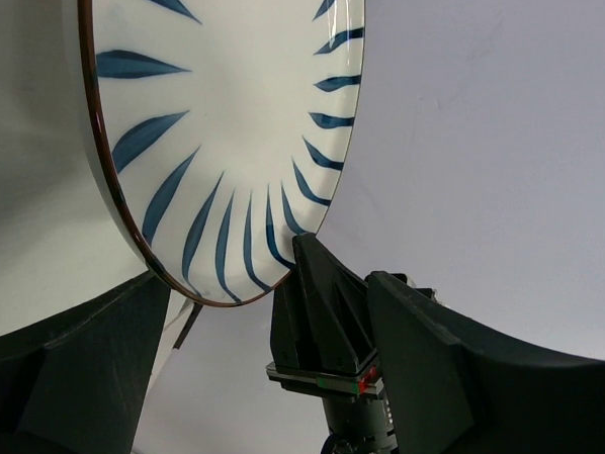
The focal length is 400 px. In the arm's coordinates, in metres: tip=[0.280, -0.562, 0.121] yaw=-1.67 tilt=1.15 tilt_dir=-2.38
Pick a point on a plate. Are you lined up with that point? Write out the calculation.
Plate: at (206, 124)
Where the gripper would land, going straight down: (202, 237)
Gap right in the picture: about 0.038 m
Gap up in the picture: about 0.006 m
Picture right, in the arm's axes = (cos(yaw), sin(yaw)) = (cos(-1.67), sin(-1.67)) = (-0.099, -0.995)
Picture up, in the arm's axes = (-sin(yaw), cos(yaw)) = (0.995, -0.099)
Move = gap right * picture right + gap up * picture up = 0.038 * (-0.099, -0.995) + 0.006 * (0.995, -0.099) = (0.002, -0.038) m
Target = tip + move = (0.280, -0.562) + (0.002, -0.038) = (0.282, -0.600) m
Distance to move = sqrt(0.002^2 + (-0.038)^2) = 0.038 m
Lined up (within 0.02 m)? 0.038 >= 0.02, so no
